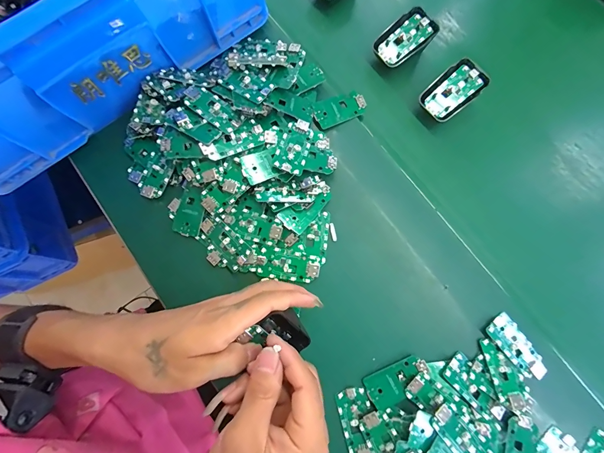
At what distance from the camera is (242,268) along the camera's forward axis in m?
0.33

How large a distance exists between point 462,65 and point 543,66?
419mm

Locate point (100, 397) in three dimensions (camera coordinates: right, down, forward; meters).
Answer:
(-0.215, 0.183, 0.338)

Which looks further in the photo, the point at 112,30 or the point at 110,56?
the point at 110,56

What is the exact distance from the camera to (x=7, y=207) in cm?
51.9

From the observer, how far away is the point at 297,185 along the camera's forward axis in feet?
1.08

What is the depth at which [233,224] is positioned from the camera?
33.8 cm

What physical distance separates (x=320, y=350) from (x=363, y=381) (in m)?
0.05

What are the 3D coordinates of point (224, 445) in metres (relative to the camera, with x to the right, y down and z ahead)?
(-0.051, 0.143, 0.207)

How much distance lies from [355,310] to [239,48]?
0.34 metres

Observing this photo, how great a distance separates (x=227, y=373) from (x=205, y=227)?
0.16 m

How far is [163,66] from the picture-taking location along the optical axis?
0.36 m

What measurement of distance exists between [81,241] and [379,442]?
2.435 ft

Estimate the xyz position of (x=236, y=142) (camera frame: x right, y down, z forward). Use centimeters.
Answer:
(-6.8, -8.6, 32.6)

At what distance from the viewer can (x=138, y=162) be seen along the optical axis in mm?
362

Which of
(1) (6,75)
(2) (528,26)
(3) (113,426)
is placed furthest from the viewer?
(2) (528,26)

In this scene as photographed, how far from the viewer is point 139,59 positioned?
13.15 inches

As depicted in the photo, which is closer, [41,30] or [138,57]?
[41,30]

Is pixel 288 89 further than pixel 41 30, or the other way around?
pixel 288 89

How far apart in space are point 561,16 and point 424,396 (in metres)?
0.65

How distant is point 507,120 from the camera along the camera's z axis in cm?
75.1

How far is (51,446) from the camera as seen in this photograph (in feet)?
0.79

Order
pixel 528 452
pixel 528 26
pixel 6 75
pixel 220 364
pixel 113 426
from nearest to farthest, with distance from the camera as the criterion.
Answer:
pixel 220 364 < pixel 6 75 < pixel 528 452 < pixel 113 426 < pixel 528 26
